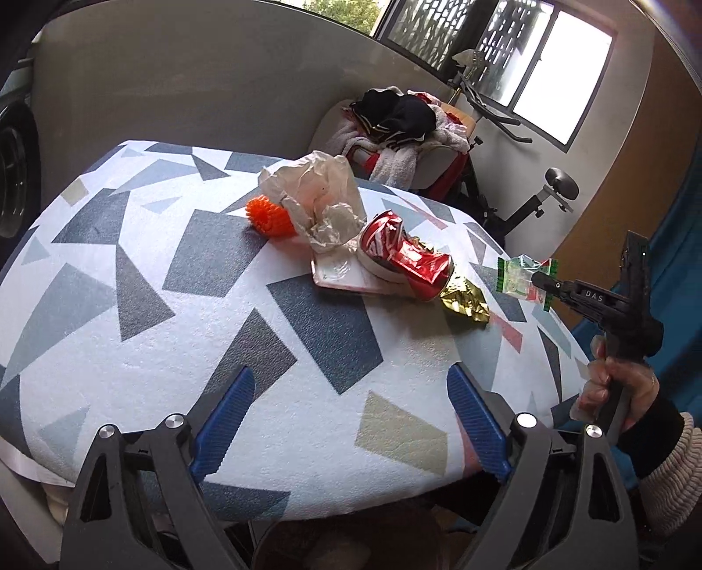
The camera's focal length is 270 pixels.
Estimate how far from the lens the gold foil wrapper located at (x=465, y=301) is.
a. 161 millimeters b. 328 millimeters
b
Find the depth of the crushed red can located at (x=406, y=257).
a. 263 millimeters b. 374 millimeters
a
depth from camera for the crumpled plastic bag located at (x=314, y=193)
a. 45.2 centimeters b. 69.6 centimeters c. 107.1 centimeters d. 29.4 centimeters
d
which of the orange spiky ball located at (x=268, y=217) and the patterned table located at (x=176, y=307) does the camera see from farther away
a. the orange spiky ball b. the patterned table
a
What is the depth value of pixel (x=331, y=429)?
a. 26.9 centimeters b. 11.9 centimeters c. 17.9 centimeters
c
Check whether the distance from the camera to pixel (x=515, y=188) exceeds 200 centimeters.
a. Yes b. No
b
